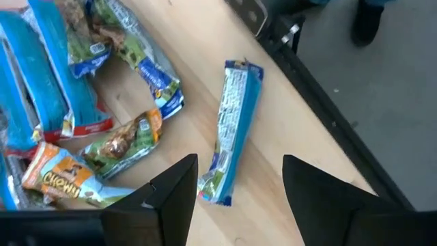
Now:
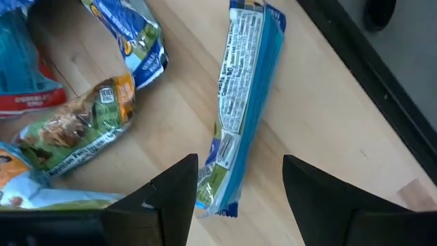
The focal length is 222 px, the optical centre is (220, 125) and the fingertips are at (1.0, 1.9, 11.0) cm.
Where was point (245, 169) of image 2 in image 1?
[236, 173]
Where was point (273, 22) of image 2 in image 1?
[253, 76]
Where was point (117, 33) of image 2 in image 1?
[151, 84]
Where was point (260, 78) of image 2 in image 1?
[245, 114]
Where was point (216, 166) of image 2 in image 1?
[216, 171]
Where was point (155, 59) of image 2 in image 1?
[176, 100]
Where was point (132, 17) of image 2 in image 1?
[163, 75]
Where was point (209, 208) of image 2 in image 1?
[212, 200]
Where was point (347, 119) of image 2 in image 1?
[307, 138]
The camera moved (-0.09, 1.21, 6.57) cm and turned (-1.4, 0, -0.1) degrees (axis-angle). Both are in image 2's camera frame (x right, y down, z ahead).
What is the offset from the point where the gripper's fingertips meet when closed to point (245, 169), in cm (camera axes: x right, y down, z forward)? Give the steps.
In image 1: (236, 173)
Lens distortion: small
Without the rotation = (236, 173) rotated by (1.4, 0, 0.1) degrees = (236, 167)
Parallax in x = 236 − 245 = -9 px, too small to triangulate
Estimated depth ≈ 12.2 cm
Right of the camera = (x − centre x) × depth / focal length = (245 − 220) × 12.2 / 222 = 1.4 cm
Down from the camera = (y − centre y) × depth / focal length = (169 − 125) × 12.2 / 222 = 2.4 cm
From the fingertips = (right, down, depth) − fingertips = (1.4, 2.4, 12.2) − (1.0, 1.9, 11.0) = (0.4, 0.5, 1.2) cm
Between the fingers? maybe
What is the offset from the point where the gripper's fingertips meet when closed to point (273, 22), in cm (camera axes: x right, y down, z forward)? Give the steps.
In image 1: (253, 76)
Lens distortion: small
Without the rotation = (253, 76) rotated by (1.4, 0, 0.1) degrees = (253, 70)
Parallax in y = 70 − 22 = 48 px
Pixels from centre = 70 − 125 = -55 px
Depth = (focal length × move down − pixels from centre × move ahead) / parallax = (222 × 1.21 − (-55) × 6.57) / 48 = (268.62 − (-361.35)) / 48 = 629.97 / 48 = 13.1 cm
Right of the camera = (x − centre x) × depth / focal length = (273 − 220) × 13.1 / 222 = 3.1 cm
Down from the camera = (y − centre y) × depth / focal length = (22 − 125) × 13.1 / 222 = -6.1 cm
From the fingertips = (right, down, depth) − fingertips = (3.1, -6.1, 13.1) − (1.0, 1.9, 11.0) = (2.1, -8.0, 2.1) cm
Between the fingers? no
